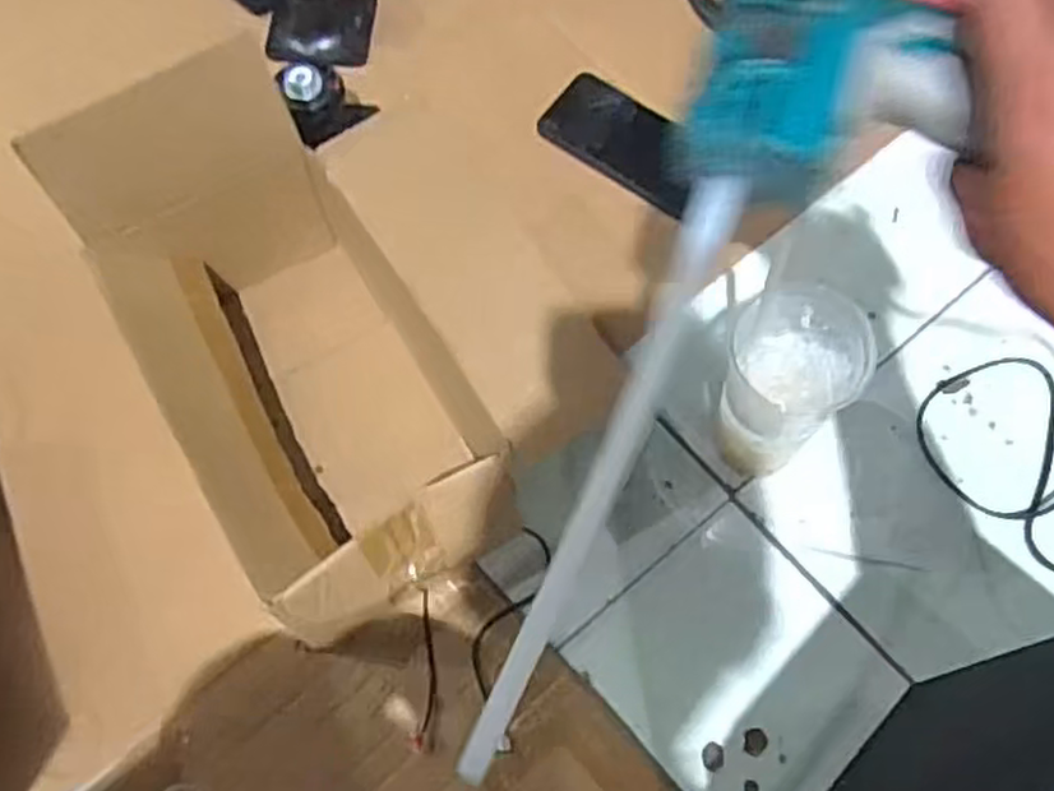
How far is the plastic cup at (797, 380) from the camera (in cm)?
68.1
